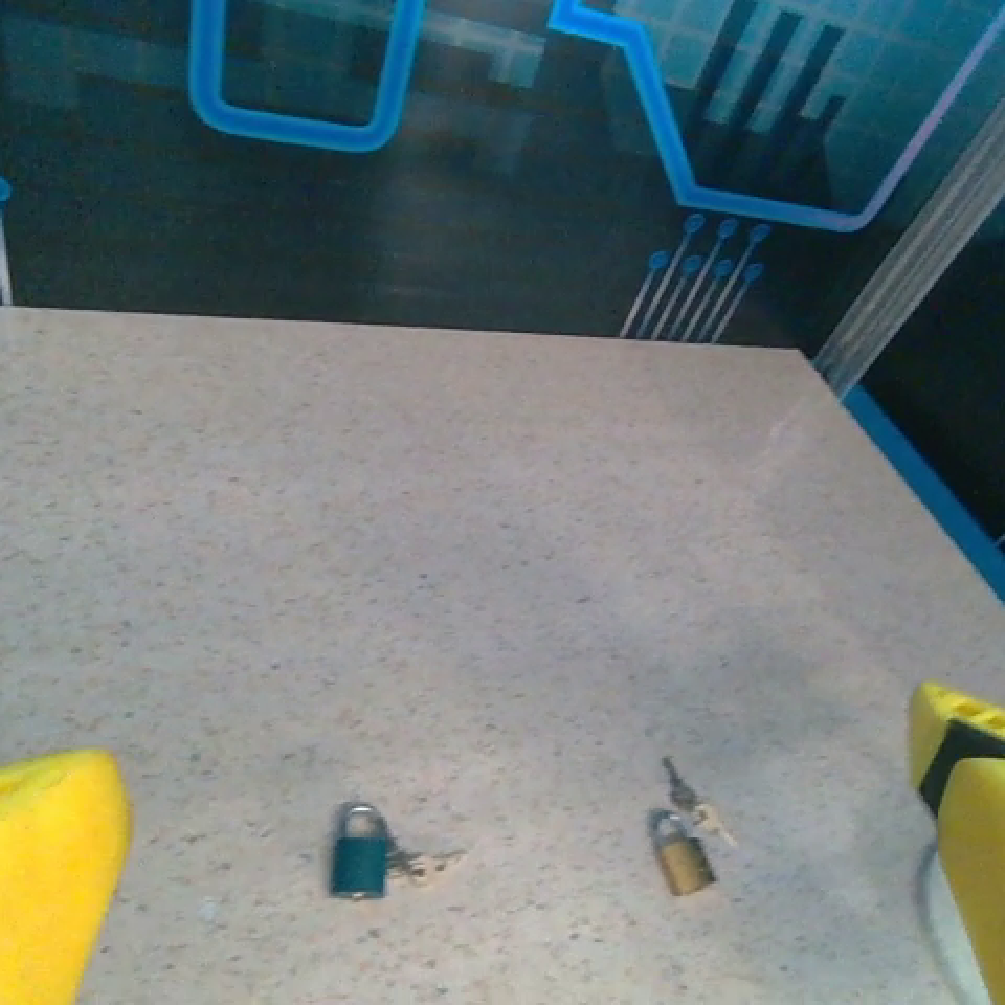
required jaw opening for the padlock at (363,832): 2.6 centimeters
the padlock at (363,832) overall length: 4.5 centimeters
